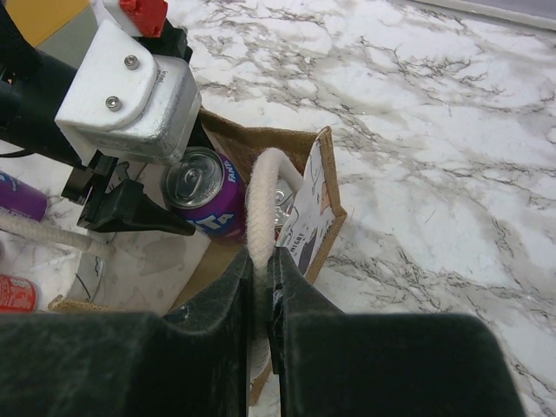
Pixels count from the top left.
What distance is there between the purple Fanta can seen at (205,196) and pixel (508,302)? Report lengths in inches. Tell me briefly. Estimated: 11.9 inches.
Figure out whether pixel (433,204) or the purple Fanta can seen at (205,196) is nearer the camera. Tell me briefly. The purple Fanta can seen at (205,196).
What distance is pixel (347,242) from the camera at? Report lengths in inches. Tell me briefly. Around 14.7 inches.
